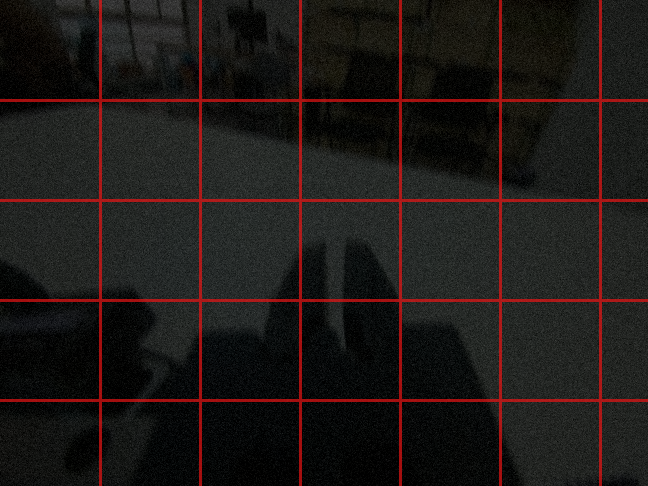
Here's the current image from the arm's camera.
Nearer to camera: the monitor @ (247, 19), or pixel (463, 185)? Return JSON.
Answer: {"result": "pixel (463, 185)"}
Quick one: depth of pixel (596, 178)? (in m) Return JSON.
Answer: {"result_m": 2.07}
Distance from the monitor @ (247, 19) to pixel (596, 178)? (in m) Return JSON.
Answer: {"result_m": 4.11}
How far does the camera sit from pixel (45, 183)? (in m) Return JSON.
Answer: {"result_m": 0.39}
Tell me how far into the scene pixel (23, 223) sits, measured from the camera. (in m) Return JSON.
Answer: {"result_m": 0.31}
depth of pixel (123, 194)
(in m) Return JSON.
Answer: {"result_m": 0.39}
